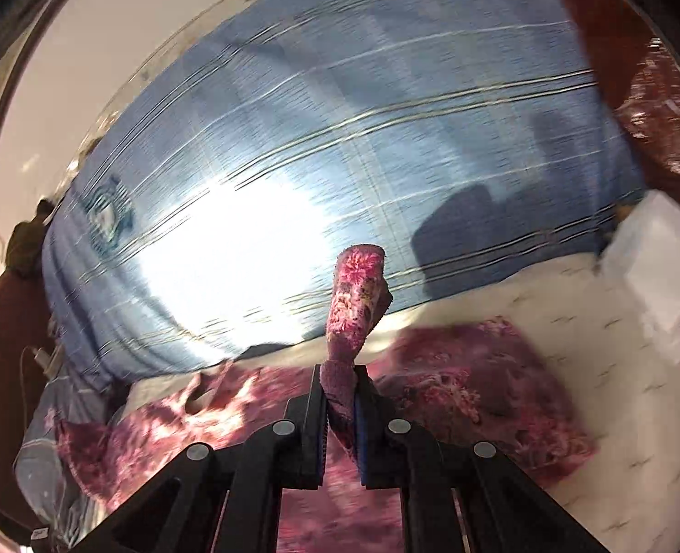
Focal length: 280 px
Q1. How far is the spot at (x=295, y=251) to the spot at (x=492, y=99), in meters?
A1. ~0.233 m

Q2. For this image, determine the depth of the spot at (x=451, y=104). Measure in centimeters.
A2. The spot at (x=451, y=104) sits about 19.0 cm away.

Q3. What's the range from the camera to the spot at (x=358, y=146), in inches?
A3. 8.7 in.

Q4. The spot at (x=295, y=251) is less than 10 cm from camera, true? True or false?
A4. false

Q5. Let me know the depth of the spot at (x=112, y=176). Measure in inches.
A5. Approximately 11.3 in.

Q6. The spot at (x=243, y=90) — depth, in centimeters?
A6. 22.3 cm.

